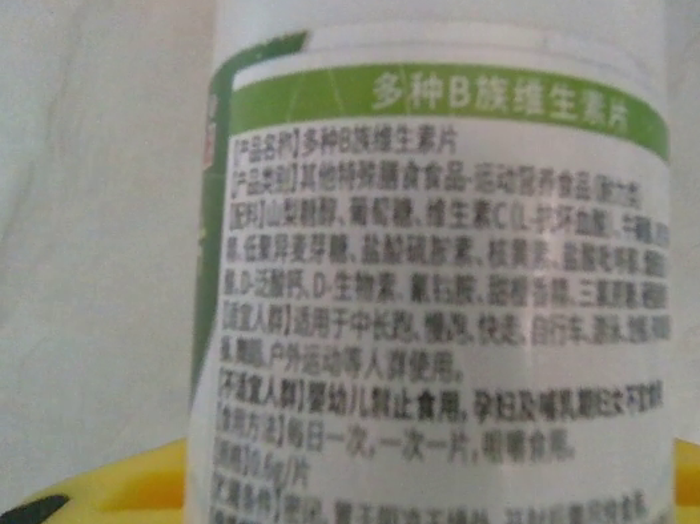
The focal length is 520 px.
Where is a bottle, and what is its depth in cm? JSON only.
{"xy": [433, 326], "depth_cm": 4.5}
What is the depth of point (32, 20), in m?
0.210
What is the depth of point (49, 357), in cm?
17.3
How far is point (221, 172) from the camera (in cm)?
5.7
